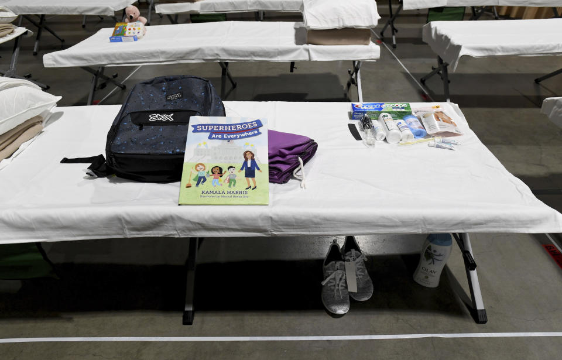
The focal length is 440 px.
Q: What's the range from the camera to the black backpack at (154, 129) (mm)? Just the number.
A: 1293
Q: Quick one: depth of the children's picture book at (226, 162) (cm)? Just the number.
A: 123.1
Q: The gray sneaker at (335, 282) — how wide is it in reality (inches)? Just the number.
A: 3.1
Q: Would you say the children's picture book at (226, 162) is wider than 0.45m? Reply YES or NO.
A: NO
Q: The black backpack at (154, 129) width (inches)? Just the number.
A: 10.1
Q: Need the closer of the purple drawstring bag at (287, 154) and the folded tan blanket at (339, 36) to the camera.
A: purple drawstring bag
